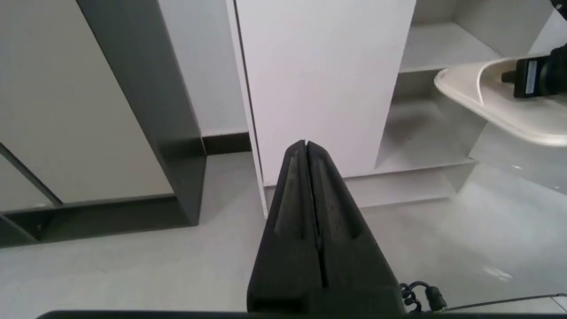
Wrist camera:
I want to know how far pixel 258,137 is from the camera. I need it in m. Number only.
0.539
I want to know how far pixel 359,149 is from the camera. I need it in m. Number only.
0.586
I want to know how far pixel 165,268 is from the camera. I need it in m. Number only.
0.648
I want to know how far pixel 17,224 is from the camera. I need it in m. Number only.
0.643
I want to know how far pixel 116,206 is from the camera. I need it in m. Number only.
0.734
I want to know how far pixel 457,165 is from the camera. I need it in m. Number only.
0.701
Looking at this photo, what's the depth of pixel 71,164, in m? Number only.
0.540
So how far is pixel 359,149 from pixel 116,206, in m? Number only.
0.611
